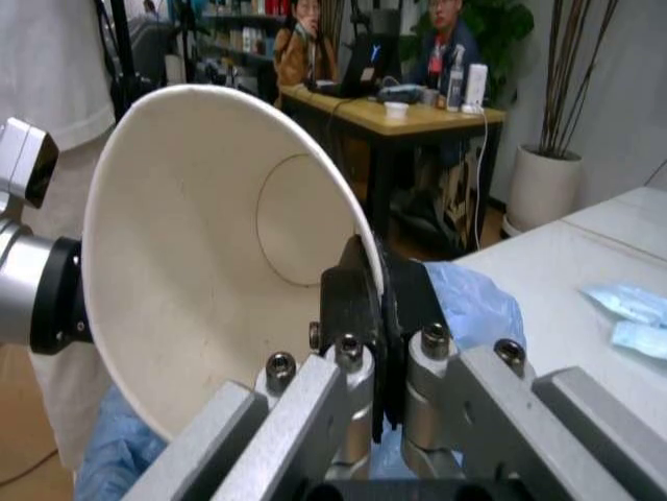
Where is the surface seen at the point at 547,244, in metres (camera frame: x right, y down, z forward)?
(0.338, -0.008, 0.528)

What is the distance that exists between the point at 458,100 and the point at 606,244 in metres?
1.15

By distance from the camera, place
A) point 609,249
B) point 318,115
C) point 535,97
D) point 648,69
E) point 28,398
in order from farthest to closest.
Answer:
point 535,97
point 648,69
point 318,115
point 28,398
point 609,249

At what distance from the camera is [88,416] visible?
764 millimetres

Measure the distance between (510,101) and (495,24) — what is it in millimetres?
545

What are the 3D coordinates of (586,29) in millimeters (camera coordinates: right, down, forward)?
(1611, -1056, 2133)

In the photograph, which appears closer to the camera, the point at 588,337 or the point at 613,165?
the point at 588,337

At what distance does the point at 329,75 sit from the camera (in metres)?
2.18

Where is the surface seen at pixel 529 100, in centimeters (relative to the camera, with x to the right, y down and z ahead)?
(148.8, -85.3, 253.3)

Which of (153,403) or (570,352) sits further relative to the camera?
(570,352)

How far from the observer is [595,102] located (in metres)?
2.19

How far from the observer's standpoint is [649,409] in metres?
0.30

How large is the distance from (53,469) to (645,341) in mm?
1413

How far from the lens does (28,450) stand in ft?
3.45

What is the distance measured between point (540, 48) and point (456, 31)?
33.92 inches

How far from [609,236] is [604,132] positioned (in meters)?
2.13

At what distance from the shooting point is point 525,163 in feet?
7.05

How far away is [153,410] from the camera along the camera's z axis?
0.479ft

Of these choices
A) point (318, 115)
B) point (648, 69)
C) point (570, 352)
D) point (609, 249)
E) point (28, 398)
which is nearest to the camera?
point (570, 352)

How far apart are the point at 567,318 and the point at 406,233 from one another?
1.87 meters

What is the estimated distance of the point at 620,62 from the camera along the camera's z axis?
205.5cm

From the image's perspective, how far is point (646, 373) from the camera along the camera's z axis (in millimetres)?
330

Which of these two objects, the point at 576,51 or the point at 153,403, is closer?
the point at 153,403
